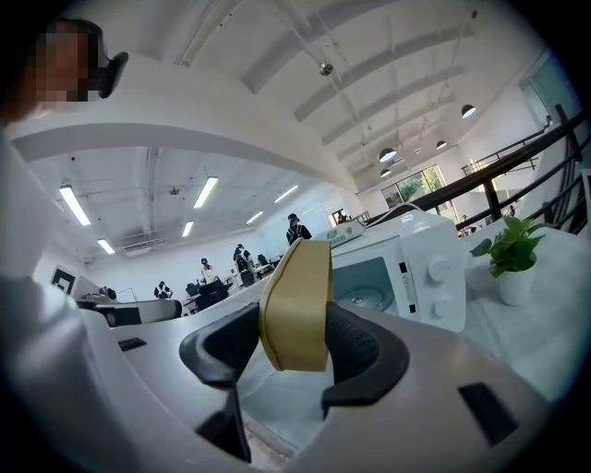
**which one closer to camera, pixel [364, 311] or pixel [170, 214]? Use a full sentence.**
Out of pixel [364, 311] and pixel [170, 214], closest to the camera is pixel [364, 311].

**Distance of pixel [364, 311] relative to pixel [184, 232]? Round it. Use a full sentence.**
Between pixel [184, 232] and pixel [364, 311], the distance is 5.6 meters.

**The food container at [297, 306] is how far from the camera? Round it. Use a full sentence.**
The estimated depth of the food container at [297, 306] from the camera is 0.1 meters.

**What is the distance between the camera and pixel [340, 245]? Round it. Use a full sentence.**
Measured from the camera, pixel [340, 245] is 0.4 meters away.

